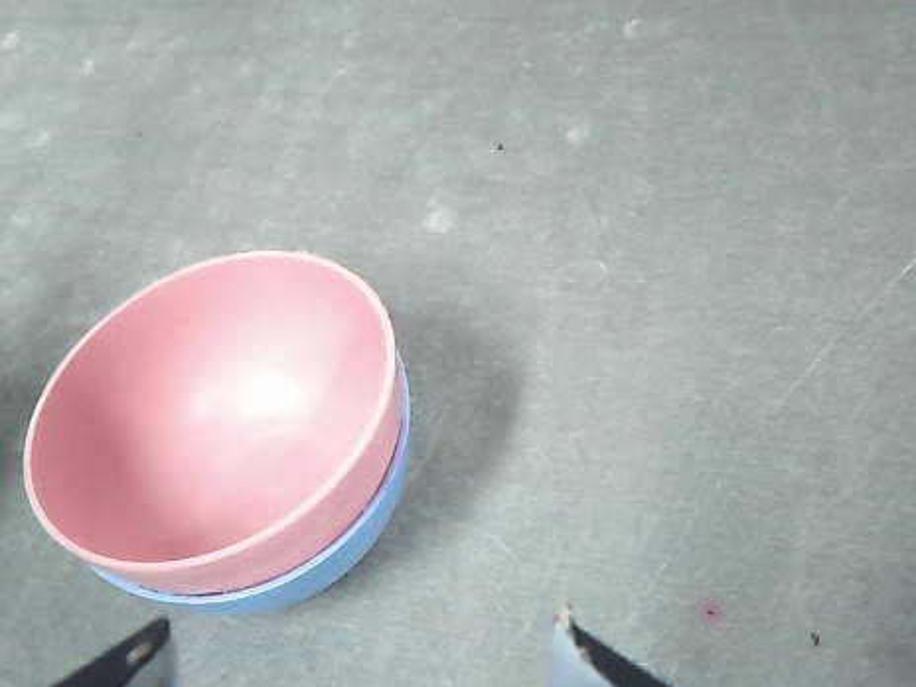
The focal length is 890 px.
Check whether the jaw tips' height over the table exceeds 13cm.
yes

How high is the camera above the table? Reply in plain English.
The camera is 35.3cm above the table.

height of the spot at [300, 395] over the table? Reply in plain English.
Relative to the table, the height of the spot at [300, 395] is 2.0cm.

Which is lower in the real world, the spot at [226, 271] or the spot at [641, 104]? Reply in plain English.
The one that's lower is the spot at [641, 104].

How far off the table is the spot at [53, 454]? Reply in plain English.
Relative to the table, the height of the spot at [53, 454] is 8.0cm.

